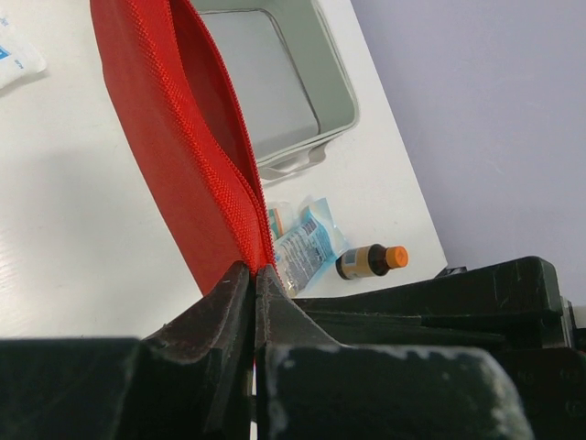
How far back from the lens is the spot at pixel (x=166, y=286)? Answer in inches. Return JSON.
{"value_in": 16.1}
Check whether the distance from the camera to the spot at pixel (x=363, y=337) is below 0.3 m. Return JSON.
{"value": true}
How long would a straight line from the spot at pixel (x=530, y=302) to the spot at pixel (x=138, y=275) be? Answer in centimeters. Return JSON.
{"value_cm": 34.5}
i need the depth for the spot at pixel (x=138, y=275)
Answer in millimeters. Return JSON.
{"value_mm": 391}
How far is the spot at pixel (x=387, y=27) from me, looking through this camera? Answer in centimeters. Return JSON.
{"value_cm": 77.9}
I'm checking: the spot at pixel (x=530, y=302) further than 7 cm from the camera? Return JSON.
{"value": true}
